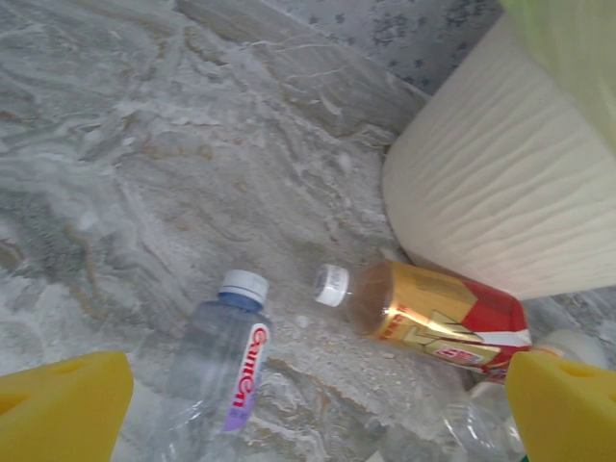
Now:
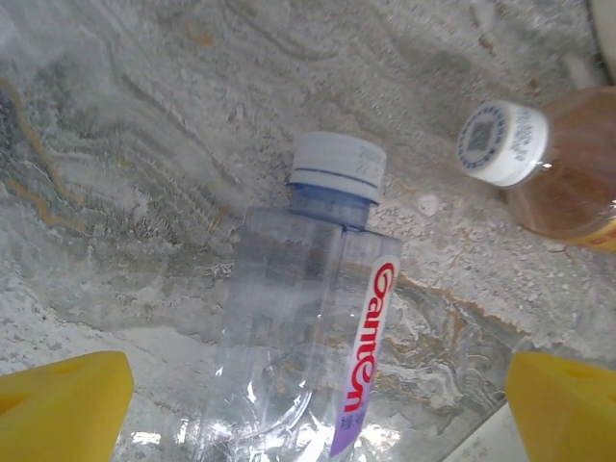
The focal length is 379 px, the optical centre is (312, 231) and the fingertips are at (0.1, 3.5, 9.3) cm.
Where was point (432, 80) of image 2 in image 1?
[304, 255]
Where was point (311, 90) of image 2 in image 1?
[237, 256]
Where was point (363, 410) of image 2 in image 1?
[246, 411]
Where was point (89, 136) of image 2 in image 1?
[117, 268]
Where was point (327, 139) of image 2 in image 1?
[237, 272]
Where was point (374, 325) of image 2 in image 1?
[253, 359]
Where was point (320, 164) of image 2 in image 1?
[233, 282]
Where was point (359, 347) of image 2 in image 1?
[243, 369]
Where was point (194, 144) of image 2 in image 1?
[171, 277]
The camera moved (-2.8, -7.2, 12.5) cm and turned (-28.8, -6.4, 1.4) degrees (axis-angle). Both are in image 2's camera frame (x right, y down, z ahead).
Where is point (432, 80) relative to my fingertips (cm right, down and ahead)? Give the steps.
In image 1: (304, 255)
Lens distortion: small
Without the rotation = (304, 255) rotated by (28.8, 6.4, -1.4) degrees = (347, 52)
Disparity in x = 347 - 432 = -85 px
Pixels from centre = 347 - 312 = 35 px
Depth = (focal length × move right - pixels from centre × move ahead) / disparity = (379 × (-2.8) - 35 × 12.5) / (-85) = (-1061.2 - 437.5) / (-85) = -1498.7 / (-85) = 17.6 cm
Right of the camera = (x - centre x) × depth / focal length = (432 - 312) × 17.6 / 379 = 5.6 cm
Down from the camera = (y - centre y) × depth / focal length = (80 - 231) × 17.6 / 379 = -7.0 cm
From the fingertips = (right, down, depth) - fingertips = (5.6, -7.0, 17.6) - (0.1, 3.5, 9.3) = (5.5, -10.5, 8.3) cm
If I closed now, would that point be between the fingertips? no
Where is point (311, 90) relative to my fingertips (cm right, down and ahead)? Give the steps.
In image 1: (237, 256)
Lens distortion: small
Without the rotation = (237, 256) rotated by (28.8, 6.4, -1.4) degrees = (274, 57)
Disparity in x = 274 - 311 = -37 px
Pixels from centre = 274 - 312 = -38 px
Depth = (focal length × move right - pixels from centre × move ahead) / disparity = (379 × (-2.8) - (-38) × 12.5) / (-37) = (-1061.2 - (-475)) / (-37) = -586.2 / (-37) = 15.8 cm
Right of the camera = (x - centre x) × depth / focal length = (311 - 312) × 15.8 / 379 = 0.0 cm
Down from the camera = (y - centre y) × depth / focal length = (90 - 231) × 15.8 / 379 = -5.9 cm
From the fingertips = (right, down, depth) - fingertips = (0.0, -5.9, 15.8) - (0.1, 3.5, 9.3) = (-0.1, -9.4, 6.5) cm
If I closed now, would that point be between the fingertips? no
